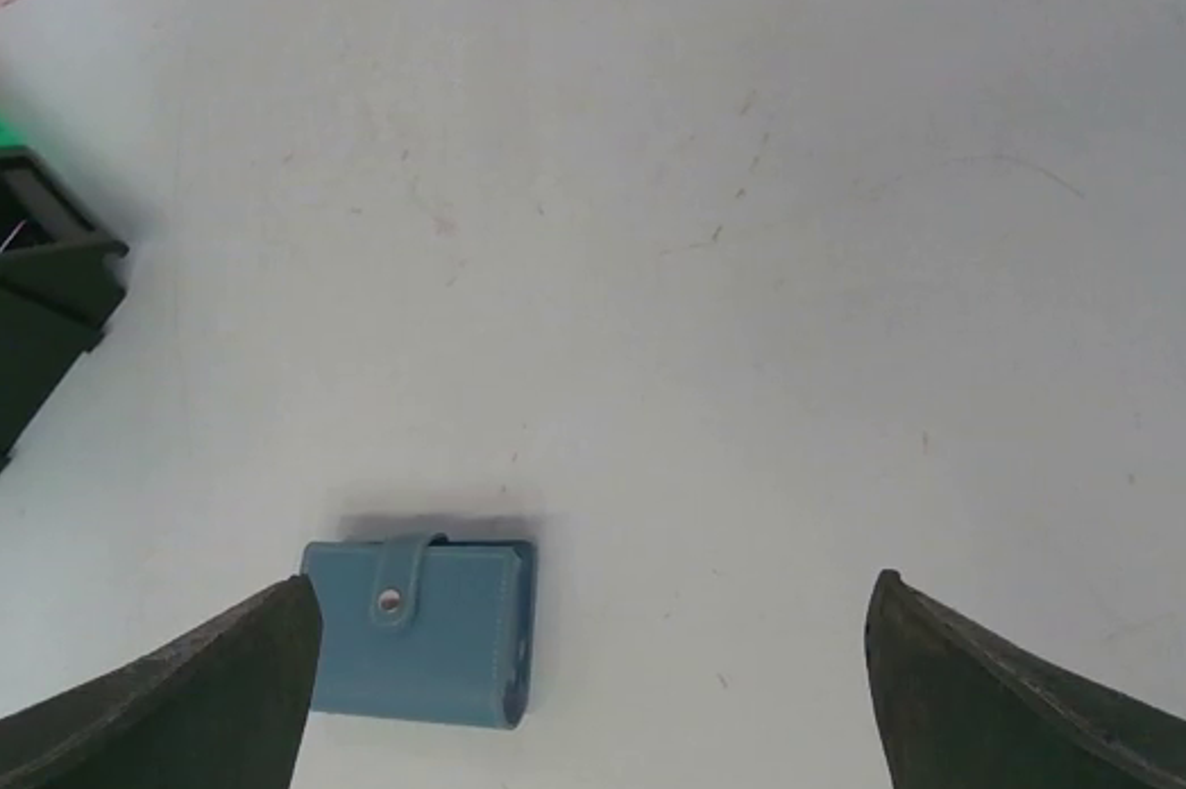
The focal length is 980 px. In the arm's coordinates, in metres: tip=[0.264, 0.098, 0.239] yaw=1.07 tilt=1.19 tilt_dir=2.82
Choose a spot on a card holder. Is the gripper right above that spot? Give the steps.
Card holder: pixel (425, 597)
Spot straight below the gripper: (843, 693)
Gap right in the image ≈ -0.159 m
Gap up in the image ≈ 0.041 m
Image right, in the arm's axes = (cos(yaw), sin(yaw)) = (cos(1.07), sin(1.07)) = (0.480, 0.877)
Image up, in the arm's axes = (-sin(yaw), cos(yaw)) = (-0.877, 0.480)
Move = gap right × image right + gap up × image up = -0.159 × (0.480, 0.877) + 0.041 × (-0.877, 0.480) = (-0.112, -0.120) m
Goal = tip + move = (0.264, 0.098) + (-0.112, -0.120) = (0.152, -0.022) m
Length of the move = √((-0.112)² + (-0.120)²) = 0.164 m
Lined up (within 0.02 m)? 0.164 ≥ 0.02, so no
